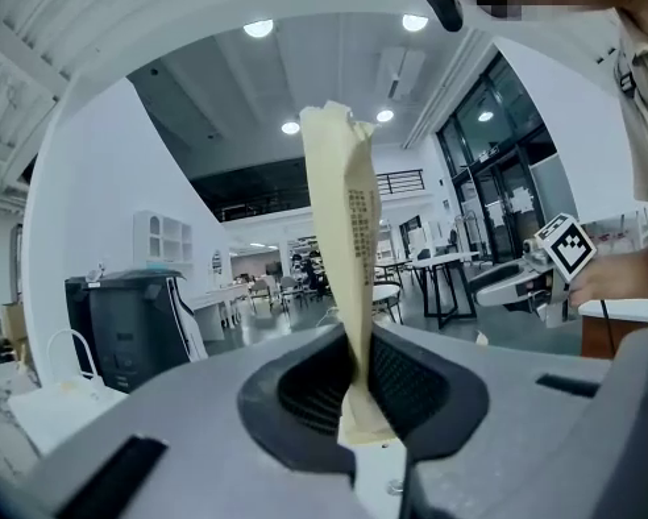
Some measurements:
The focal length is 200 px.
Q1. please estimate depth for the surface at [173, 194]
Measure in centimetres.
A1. It's about 281.8 cm away.

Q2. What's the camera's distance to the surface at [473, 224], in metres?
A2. 4.787 m.

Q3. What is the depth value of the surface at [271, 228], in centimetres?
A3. It's about 653.4 cm away.

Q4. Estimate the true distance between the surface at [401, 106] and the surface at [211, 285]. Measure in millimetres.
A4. Around 7272 mm.

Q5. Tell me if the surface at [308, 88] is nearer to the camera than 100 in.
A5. No

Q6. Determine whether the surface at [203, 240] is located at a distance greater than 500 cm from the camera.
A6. No

